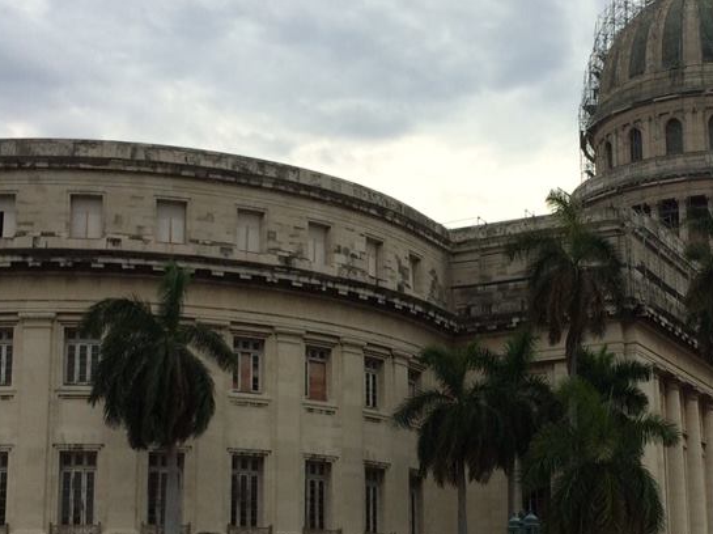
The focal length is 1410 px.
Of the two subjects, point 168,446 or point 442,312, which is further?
point 442,312

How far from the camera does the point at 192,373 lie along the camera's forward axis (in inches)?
1738

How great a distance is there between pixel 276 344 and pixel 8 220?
399 inches

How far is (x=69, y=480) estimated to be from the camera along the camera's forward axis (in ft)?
159

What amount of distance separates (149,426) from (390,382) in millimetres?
13875

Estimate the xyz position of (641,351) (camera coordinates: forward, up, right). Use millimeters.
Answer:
(56728, -3429, 11653)

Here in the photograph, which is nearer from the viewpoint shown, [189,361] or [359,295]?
[189,361]

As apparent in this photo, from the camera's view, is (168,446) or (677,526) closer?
(168,446)

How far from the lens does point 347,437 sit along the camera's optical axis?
173 feet

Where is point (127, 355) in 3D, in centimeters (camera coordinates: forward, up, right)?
(4418, -275, -699)

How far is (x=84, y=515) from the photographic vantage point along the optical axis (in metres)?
48.1

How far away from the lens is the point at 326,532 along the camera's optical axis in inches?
2020

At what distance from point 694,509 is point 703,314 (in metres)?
15.0

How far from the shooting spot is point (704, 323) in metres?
51.0

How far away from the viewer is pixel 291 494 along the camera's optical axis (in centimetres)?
5051

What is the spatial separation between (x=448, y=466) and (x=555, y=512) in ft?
20.1

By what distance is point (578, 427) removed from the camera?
4331 centimetres

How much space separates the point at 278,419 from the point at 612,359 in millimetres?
12636

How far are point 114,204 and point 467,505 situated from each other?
62.2 feet

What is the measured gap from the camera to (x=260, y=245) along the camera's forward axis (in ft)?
173

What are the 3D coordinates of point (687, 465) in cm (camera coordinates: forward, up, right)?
(6213, -894, 1493)
